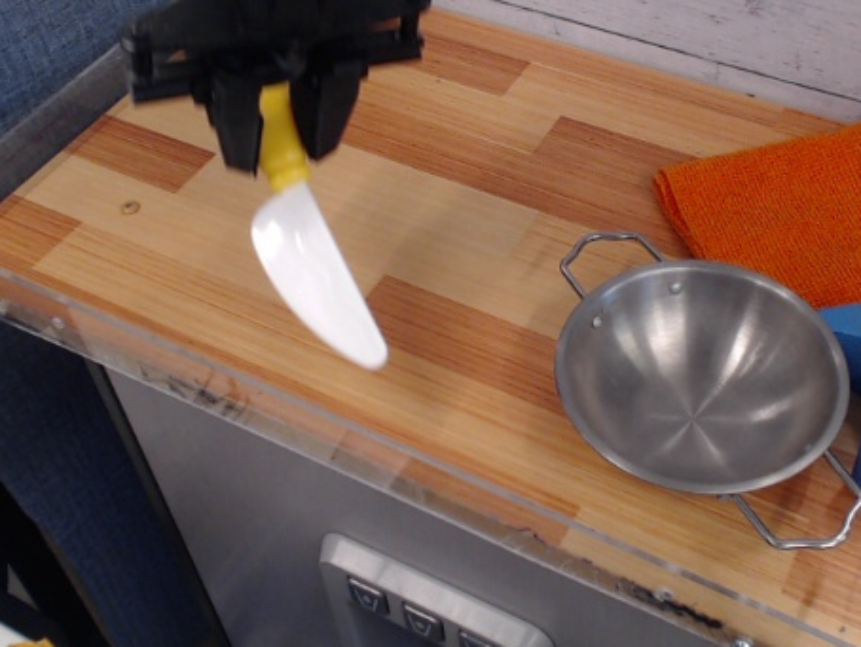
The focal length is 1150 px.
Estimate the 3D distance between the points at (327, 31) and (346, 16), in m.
0.01
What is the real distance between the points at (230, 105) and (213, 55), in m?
0.02
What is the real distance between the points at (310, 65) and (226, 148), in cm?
4.1
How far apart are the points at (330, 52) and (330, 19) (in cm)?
2.2
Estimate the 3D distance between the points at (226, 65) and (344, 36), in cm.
4.1
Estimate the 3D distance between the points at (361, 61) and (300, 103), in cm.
4.5
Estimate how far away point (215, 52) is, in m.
0.38
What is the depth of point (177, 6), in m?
0.37
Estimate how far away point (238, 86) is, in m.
0.38
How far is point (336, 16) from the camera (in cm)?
38.4
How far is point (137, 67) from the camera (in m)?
0.37
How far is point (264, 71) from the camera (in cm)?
39.0
